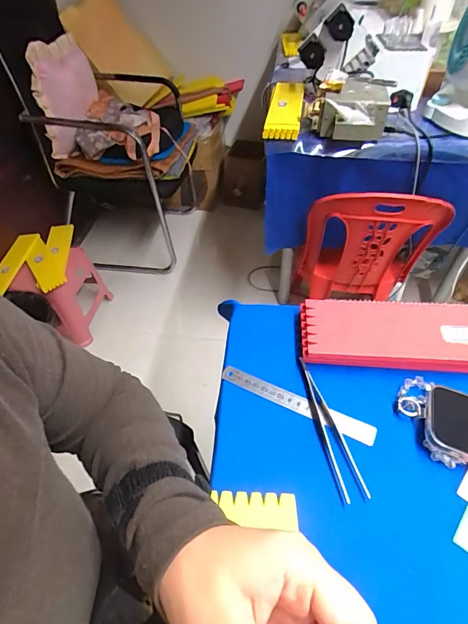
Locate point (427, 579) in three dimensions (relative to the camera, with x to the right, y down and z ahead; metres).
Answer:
(0.154, 0.213, 0.292)

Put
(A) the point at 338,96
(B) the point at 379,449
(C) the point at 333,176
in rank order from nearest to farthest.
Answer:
(B) the point at 379,449 < (A) the point at 338,96 < (C) the point at 333,176

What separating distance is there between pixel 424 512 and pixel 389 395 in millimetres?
116

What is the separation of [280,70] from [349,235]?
0.72 meters

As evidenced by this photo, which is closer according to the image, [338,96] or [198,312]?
[338,96]

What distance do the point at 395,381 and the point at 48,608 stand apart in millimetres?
367

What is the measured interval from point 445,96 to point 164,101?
118.4 centimetres

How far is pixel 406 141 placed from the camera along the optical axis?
854 mm

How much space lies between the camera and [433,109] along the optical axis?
0.96m

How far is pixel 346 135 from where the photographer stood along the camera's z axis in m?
0.85

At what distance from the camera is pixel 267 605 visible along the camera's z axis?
0.17m

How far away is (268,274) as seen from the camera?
1.64 meters

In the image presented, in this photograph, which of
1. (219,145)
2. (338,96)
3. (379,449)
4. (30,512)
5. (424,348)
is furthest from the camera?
(219,145)

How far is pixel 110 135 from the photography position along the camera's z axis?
1.35 m

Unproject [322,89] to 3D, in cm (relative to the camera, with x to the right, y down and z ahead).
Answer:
(21.6, -54.6, 89.8)

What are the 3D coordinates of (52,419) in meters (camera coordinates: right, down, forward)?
(-0.138, 0.082, 0.279)

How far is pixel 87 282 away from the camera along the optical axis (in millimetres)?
1507

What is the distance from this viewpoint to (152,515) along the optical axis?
216mm

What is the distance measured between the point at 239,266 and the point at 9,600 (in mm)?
1944

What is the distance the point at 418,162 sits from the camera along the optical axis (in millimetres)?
887

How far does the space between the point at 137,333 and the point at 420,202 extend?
1.04m
